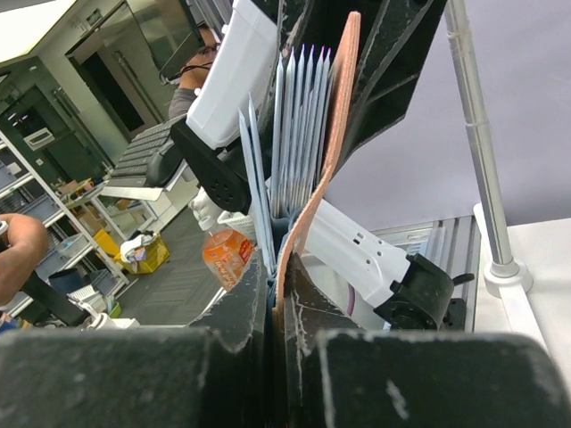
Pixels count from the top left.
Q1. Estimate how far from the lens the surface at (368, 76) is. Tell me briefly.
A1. 16.1 cm, roughly.

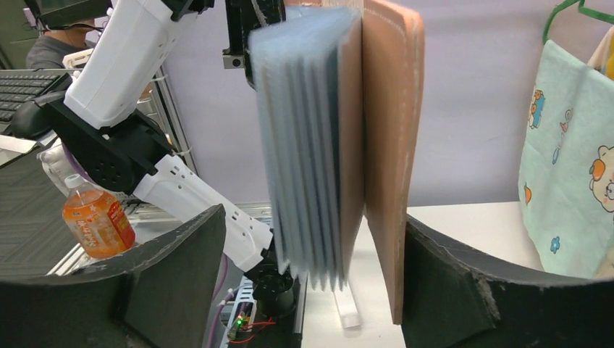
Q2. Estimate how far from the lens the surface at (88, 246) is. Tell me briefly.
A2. 67.5 cm, roughly.

